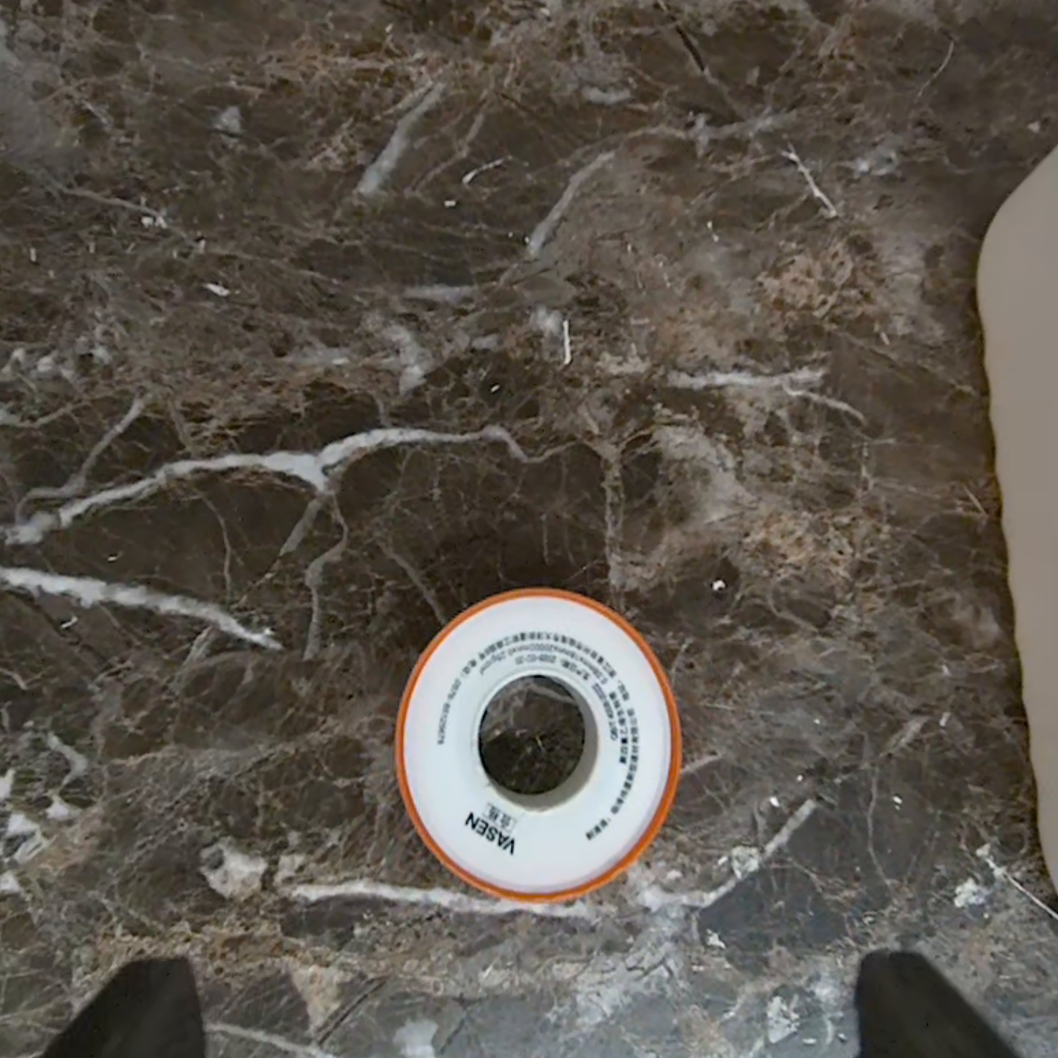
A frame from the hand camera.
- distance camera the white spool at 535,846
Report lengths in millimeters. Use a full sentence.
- Looking through the camera, the white spool at 535,846 is about 228 mm away.
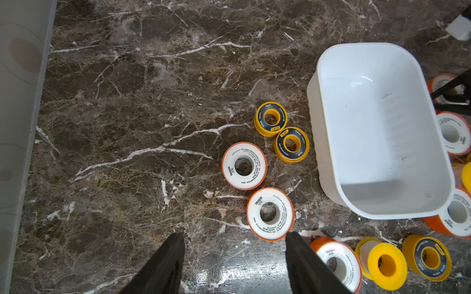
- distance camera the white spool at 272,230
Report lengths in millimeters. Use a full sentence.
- Looking through the camera, the white spool at 272,230 is about 245 mm away.
